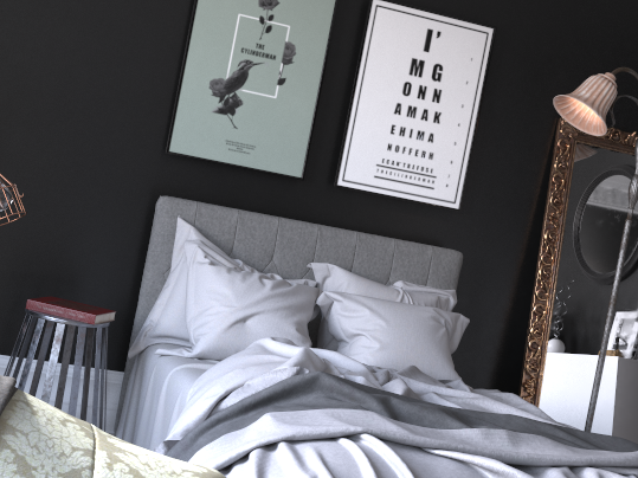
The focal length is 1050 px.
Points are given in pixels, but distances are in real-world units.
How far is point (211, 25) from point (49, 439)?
4.24m

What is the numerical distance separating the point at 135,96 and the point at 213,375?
185cm

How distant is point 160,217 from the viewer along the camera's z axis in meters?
5.41

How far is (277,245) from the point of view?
563 centimetres

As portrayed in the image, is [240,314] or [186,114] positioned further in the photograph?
[186,114]

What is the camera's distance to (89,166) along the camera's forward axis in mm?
5398

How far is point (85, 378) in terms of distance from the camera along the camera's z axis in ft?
16.7

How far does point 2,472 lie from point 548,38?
5.37 m

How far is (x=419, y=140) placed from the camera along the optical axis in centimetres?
599

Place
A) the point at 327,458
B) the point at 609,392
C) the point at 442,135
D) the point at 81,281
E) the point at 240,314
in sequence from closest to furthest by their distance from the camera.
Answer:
the point at 327,458 < the point at 240,314 < the point at 81,281 < the point at 442,135 < the point at 609,392

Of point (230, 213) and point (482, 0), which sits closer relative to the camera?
point (230, 213)

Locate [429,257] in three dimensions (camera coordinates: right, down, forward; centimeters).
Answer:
(61, 10, 596)

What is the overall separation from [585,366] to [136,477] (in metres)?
5.19

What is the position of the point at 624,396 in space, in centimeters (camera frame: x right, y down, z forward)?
(180, 93, 649)

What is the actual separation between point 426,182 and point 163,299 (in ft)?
5.56

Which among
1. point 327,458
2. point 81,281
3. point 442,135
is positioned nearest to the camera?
point 327,458

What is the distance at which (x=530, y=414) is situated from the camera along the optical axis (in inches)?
173

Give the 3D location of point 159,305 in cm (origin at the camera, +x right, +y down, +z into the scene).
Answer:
(-81, 34, 529)

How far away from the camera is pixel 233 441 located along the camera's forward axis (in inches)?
135

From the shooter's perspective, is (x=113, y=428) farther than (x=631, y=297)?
No

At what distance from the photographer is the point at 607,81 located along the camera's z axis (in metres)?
5.57

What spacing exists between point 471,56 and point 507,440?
114 inches

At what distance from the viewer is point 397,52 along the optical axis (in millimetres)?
5893
